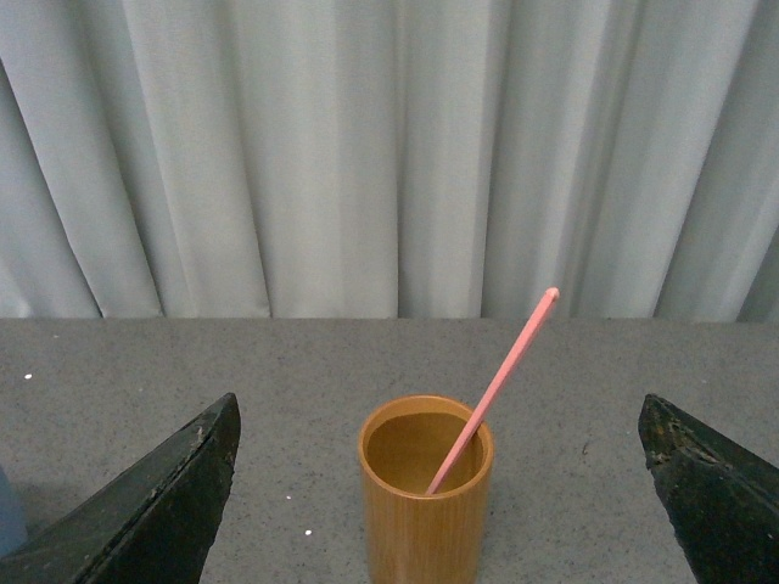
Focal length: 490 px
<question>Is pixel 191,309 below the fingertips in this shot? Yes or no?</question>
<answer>No.</answer>
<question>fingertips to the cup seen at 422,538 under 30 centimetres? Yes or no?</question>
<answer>Yes.</answer>
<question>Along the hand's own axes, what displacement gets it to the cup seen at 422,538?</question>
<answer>Right by 1.1 centimetres / down by 19.0 centimetres / forward by 9.6 centimetres.</answer>
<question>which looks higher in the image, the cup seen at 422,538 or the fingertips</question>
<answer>The fingertips.</answer>
